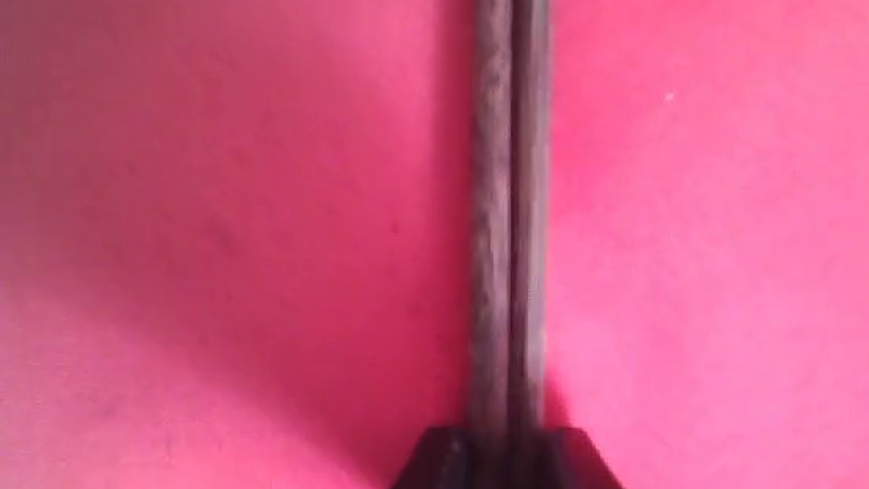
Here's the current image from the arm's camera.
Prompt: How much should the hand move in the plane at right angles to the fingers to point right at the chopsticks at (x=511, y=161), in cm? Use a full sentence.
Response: In the wrist camera view, aligning the jaws with the chopsticks at (x=511, y=161) takes a move of 0.2 centimetres right and 4.7 centimetres up.

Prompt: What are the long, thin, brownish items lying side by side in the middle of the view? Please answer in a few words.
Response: Wooden sticks, likely chopsticks

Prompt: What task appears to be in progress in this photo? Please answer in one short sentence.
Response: The gripper appears to be picking up or putting down a pair of thin sticks.

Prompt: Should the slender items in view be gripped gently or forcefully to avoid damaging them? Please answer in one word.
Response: Gently

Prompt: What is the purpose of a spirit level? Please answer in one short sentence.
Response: A spirit level is used to check whether a surface is horizontal or vertical.

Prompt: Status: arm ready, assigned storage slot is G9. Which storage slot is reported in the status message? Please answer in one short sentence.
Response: The assigned storage slot is G9.

